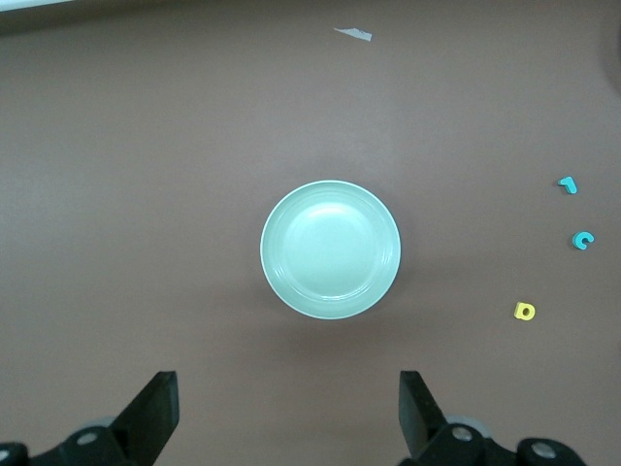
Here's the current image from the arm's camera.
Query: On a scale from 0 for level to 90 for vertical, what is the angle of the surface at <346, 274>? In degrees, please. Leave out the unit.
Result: 1
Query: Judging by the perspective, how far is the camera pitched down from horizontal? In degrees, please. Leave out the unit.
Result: 84
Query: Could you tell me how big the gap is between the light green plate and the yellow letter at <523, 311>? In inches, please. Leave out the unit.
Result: 7.3
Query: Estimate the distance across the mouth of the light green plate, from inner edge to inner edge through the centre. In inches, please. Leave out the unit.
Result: 7.2
